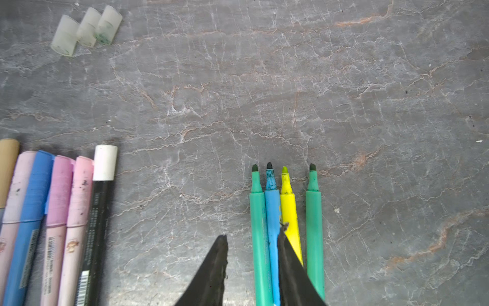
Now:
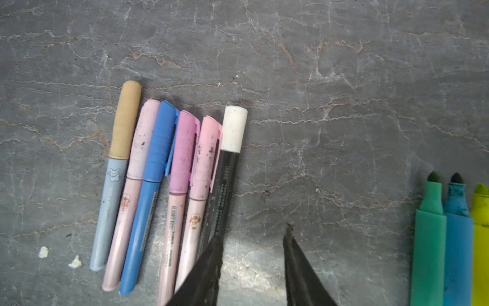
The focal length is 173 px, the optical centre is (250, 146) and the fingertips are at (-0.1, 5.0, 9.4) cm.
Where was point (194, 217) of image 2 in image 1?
[71, 242]
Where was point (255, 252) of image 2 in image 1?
[135, 259]
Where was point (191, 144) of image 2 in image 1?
[67, 182]
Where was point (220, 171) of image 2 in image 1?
[91, 198]
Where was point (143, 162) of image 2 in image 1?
[19, 206]
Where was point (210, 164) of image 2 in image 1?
[85, 194]
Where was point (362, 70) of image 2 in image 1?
[205, 103]
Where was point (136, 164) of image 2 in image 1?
[11, 209]
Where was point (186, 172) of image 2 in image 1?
[64, 206]
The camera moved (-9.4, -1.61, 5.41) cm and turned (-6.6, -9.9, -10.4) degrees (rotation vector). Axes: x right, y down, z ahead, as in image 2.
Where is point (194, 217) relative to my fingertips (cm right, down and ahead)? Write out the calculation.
Match in image 1: (71, 242)
Lens distortion: small
With the camera's turn undone = (71, 242) rotated by (6.6, 9.9, 10.4) degrees = (120, 181)
Shift in x = 120 − 194 = -74 px
Pixels from centre = 120 − 250 = -130 px
Depth = (focal length × move right − pixels from centre × move ahead) ÷ shift = (173 × (-9.4) − (-130) × 5.41) ÷ (-74) = (-1626.2 − (-703.3)) ÷ (-74) = -922.9 ÷ (-74) = 12.5 cm
Right of the camera ≈ -4.0 cm
Down from the camera ≈ 4.8 cm
From the fingertips = (right, down, depth) − fingertips = (-4.0, 4.8, 12.5) − (-0.1, 5.0, 9.4) = (-3.9, -0.2, 3.1) cm
Is that point where the fingertips would close? no
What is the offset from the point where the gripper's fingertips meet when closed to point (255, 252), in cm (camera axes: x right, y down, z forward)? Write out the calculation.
Match in image 1: (135, 259)
Lens distortion: small
With the camera's turn undone = (135, 259) rotated by (6.6, 9.9, 10.4) degrees = (165, 207)
Shift in x = 165 − 255 = -90 px
Pixels from centre = 165 − 250 = -85 px
Depth = (focal length × move right − pixels from centre × move ahead) ÷ shift = (173 × (-9.4) − (-85) × 5.41) ÷ (-90) = (-1626.2 − (-459.85)) ÷ (-90) = -1166.35 ÷ (-90) = 13.0 cm
Right of the camera ≈ 0.4 cm
Down from the camera ≈ 7.5 cm
From the fingertips = (right, down, depth) − fingertips = (0.4, 7.5, 13.0) − (-0.1, 5.0, 9.4) = (0.5, 2.5, 3.6) cm
Is that point where the fingertips would close? no
